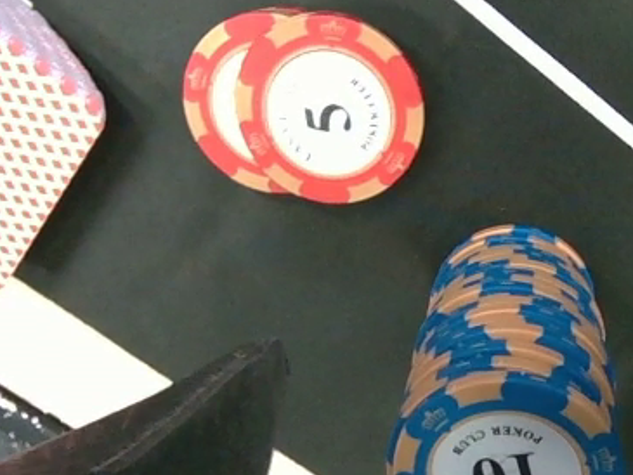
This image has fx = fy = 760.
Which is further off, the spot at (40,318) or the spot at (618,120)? spot at (40,318)
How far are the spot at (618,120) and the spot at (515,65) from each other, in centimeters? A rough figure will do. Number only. 3
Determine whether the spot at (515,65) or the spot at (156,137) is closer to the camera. spot at (515,65)
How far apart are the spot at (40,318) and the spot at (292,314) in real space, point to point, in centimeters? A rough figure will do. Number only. 7
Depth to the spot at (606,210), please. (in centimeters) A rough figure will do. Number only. 17
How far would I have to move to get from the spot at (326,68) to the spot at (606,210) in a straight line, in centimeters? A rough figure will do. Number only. 7
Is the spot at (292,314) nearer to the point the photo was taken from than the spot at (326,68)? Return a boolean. false
